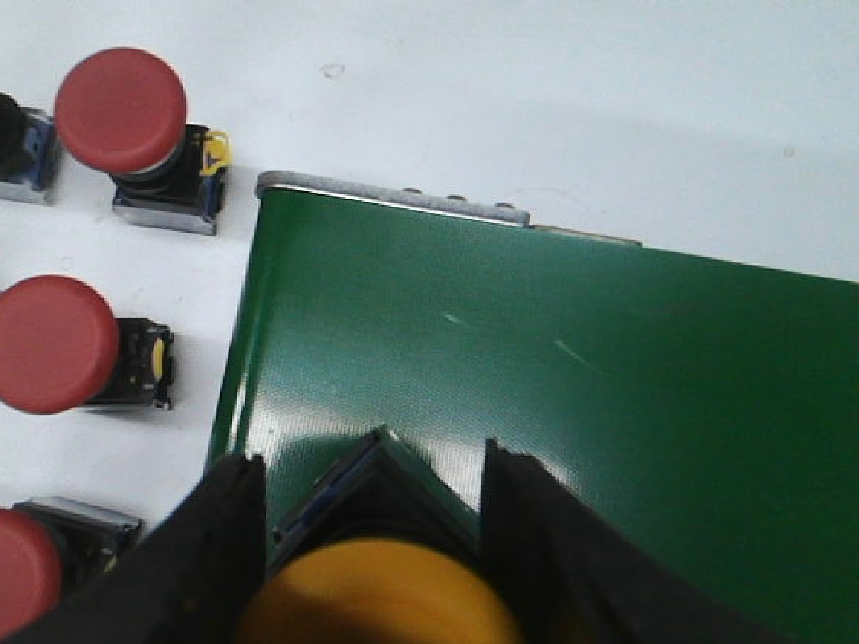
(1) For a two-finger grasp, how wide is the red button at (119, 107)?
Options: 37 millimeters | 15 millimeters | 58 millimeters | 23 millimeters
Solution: 37 millimeters
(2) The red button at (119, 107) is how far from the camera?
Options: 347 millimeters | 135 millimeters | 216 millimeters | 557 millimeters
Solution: 216 millimeters
